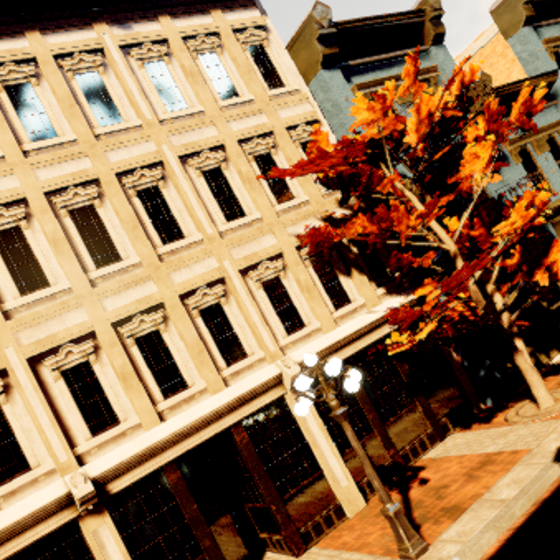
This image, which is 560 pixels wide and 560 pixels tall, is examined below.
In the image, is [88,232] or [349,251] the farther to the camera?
[349,251]

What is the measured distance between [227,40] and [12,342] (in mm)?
9706

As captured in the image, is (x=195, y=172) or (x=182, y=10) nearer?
(x=195, y=172)

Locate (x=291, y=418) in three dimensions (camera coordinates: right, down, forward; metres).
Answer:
(0.22, 3.09, 11.48)

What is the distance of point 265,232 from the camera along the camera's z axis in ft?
42.3

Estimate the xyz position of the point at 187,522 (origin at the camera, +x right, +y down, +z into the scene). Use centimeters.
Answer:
(-178, 466, 952)

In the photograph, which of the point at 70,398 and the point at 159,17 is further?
the point at 159,17

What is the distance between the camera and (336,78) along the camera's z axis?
602 inches

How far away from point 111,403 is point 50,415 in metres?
1.19

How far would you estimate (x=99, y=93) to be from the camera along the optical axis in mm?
12213

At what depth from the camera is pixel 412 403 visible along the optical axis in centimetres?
1340

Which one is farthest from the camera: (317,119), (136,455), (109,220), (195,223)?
(317,119)

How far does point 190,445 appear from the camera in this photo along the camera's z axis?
10004 millimetres

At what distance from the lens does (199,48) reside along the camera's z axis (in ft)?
46.2

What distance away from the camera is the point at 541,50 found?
21.3 meters

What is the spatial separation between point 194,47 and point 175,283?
6500 millimetres

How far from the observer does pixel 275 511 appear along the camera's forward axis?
10.4 meters

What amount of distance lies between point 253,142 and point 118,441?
809cm

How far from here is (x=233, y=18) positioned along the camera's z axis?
15.0 metres

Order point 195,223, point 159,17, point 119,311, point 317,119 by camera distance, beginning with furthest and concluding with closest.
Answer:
point 317,119 > point 159,17 > point 195,223 > point 119,311

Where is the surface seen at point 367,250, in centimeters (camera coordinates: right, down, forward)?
(204, -65, 1327)

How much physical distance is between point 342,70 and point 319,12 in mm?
1679

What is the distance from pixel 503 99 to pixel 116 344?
15143mm
